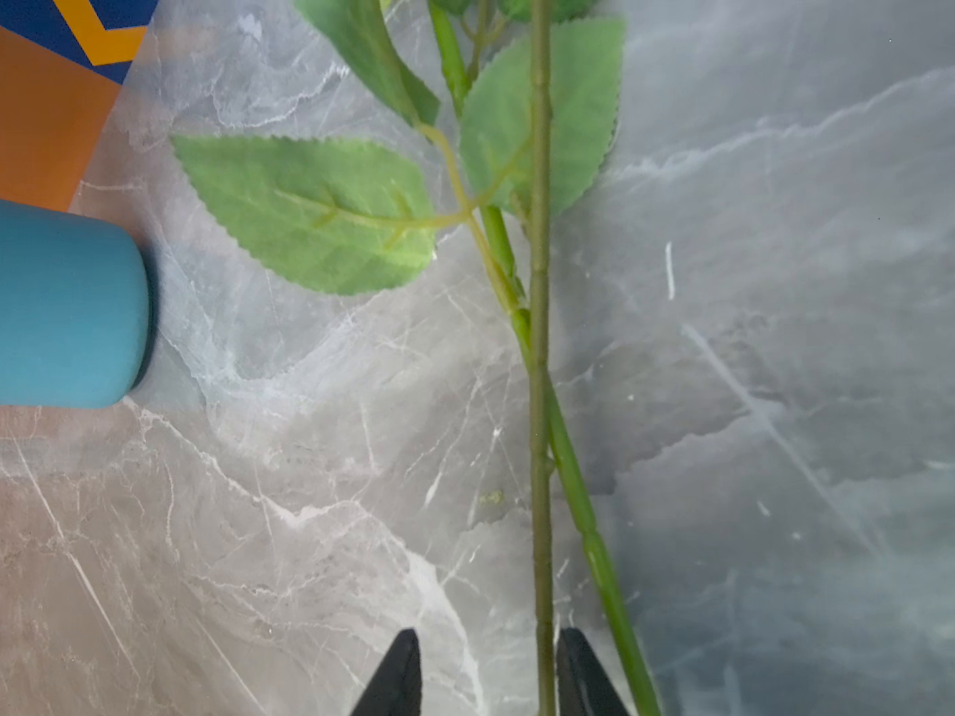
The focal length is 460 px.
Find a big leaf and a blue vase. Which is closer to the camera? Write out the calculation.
Big leaf: pixel (325, 207), depth ≈ 9.8 cm
Blue vase: pixel (1, 294), depth ≈ 19.8 cm
Compare the depths: 9.8 < 19.8
Closer to the camera: big leaf
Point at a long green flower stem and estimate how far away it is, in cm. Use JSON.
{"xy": [604, 569], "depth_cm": 10.4}
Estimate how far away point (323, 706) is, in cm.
16.4
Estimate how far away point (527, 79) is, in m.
0.10
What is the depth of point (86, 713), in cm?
29.9
